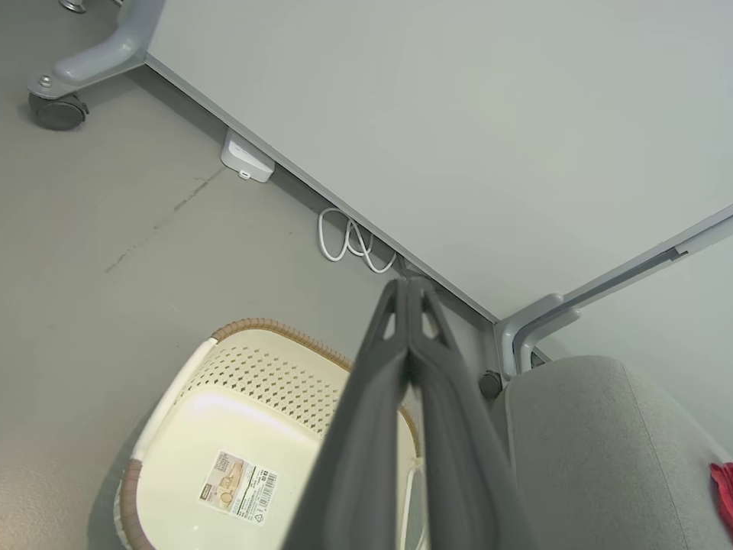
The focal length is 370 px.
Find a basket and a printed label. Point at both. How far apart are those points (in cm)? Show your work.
Basket: pixel (226, 448), depth ≈ 44.5 cm
Printed label: pixel (240, 483), depth ≈ 43.3 cm
Difference across the image ≈ 4.3 cm
Depth difference = 44.5 - 43.3 = 1.2 cm
Straight-line distance = sqrt(difference across the image^2 + depth difference^2) = sqrt(4.3^2 + 1.2^2) = 4.5 cm
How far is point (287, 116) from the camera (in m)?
0.653
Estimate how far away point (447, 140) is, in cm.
65.5
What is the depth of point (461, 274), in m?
0.863
